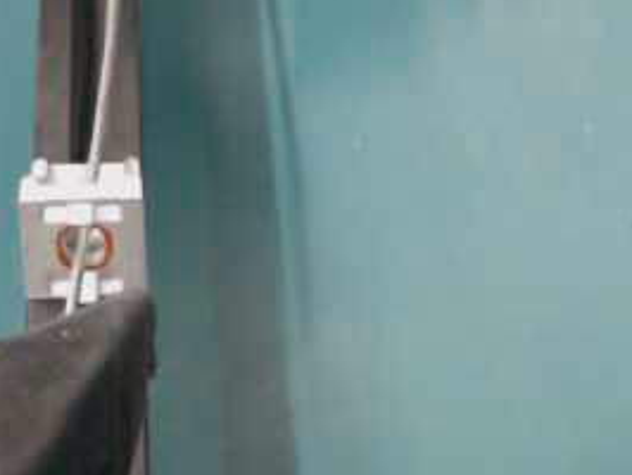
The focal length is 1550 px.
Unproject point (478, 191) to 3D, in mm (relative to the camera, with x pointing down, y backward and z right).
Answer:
(-10, -327, 34)

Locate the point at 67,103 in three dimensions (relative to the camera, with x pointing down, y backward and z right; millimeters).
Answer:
(-25, -283, -46)

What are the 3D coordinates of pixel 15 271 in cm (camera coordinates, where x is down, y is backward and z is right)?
(0.7, -30.6, -6.0)

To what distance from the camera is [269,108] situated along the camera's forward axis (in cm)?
33.8

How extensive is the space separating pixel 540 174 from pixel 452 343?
49mm

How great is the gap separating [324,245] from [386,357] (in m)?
0.029

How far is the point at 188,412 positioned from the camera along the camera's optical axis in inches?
11.38

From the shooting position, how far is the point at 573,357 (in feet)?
0.994

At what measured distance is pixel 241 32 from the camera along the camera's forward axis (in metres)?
0.351

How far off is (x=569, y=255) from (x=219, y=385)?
78mm

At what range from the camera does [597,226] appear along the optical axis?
0.324 meters

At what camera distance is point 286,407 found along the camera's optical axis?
0.291 meters

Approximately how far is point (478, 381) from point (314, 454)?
36mm

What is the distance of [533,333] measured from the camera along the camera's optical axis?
306 mm

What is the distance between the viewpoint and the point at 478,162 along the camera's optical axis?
0.332 meters

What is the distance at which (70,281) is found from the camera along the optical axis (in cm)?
25.2
